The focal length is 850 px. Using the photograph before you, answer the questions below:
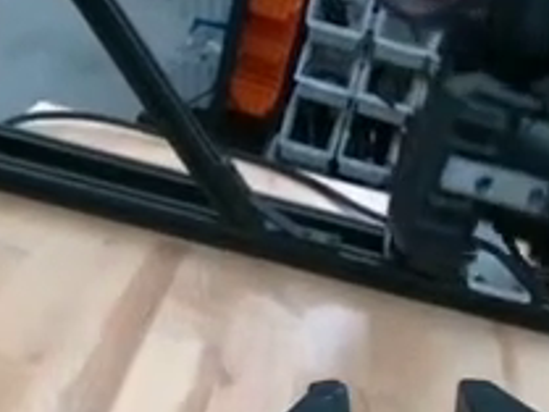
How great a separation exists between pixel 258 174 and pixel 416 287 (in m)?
0.193

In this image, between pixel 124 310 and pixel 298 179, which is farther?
pixel 298 179

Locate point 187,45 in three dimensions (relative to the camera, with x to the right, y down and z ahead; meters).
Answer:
(-0.298, -0.555, 3.042)

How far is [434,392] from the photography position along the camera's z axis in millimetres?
524

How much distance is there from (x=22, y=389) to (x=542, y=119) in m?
0.302

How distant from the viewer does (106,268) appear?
56.7 cm

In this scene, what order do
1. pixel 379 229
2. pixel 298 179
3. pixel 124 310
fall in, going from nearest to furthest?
pixel 124 310, pixel 379 229, pixel 298 179

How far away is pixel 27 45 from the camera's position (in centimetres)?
318.6

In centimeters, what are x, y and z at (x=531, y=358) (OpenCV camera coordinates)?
(18.2, 10.8, 58.7)

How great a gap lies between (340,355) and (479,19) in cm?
25.5

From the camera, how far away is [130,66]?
1.920 feet

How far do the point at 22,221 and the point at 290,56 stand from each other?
191.8cm

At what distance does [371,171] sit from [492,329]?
1617mm

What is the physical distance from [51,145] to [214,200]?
14.5 centimetres

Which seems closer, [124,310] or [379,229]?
[124,310]

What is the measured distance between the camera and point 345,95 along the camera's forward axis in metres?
2.195

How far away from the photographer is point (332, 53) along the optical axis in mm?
2213

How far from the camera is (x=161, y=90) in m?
0.591

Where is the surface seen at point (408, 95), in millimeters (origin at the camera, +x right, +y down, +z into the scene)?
(339, -274, 2151)

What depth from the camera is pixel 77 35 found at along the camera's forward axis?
3.391 meters

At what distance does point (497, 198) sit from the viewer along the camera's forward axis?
0.879 ft

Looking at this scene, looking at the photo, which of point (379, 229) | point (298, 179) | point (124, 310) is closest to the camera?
point (124, 310)
